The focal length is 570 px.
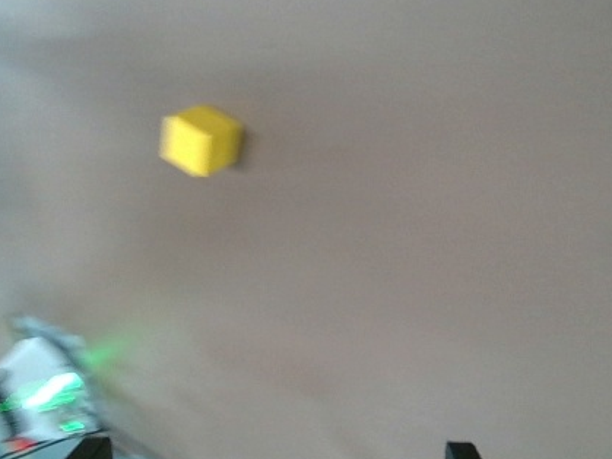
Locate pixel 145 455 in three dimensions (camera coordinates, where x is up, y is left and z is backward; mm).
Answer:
(-416, 296, -1032)

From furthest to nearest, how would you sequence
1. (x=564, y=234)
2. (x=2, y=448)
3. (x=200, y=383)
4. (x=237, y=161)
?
(x=2, y=448)
(x=200, y=383)
(x=237, y=161)
(x=564, y=234)

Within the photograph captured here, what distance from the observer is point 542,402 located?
52.1cm

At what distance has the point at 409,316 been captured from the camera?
0.565 metres

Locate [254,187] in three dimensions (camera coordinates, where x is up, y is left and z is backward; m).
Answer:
(0.044, 0.054, -0.606)

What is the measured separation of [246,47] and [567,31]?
282mm

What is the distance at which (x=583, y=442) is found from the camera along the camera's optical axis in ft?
1.688

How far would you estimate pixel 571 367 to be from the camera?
1.610 ft

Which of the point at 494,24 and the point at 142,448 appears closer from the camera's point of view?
the point at 494,24

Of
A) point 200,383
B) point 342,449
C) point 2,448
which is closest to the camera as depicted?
point 342,449

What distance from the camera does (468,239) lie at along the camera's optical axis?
1.623 ft

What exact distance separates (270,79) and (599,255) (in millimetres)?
325

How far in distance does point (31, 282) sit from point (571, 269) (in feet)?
2.850

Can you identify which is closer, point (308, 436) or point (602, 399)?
point (602, 399)

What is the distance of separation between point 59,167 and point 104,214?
9.2cm

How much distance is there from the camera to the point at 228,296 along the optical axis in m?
0.707

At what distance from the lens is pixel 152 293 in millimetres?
792

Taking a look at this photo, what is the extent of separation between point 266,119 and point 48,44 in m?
0.321

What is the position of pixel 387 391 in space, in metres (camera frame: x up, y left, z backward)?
(-0.181, -0.092, -0.626)

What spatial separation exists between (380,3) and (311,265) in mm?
274

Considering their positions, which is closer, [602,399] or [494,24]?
[494,24]

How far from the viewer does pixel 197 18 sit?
554mm

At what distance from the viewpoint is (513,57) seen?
41.4 cm
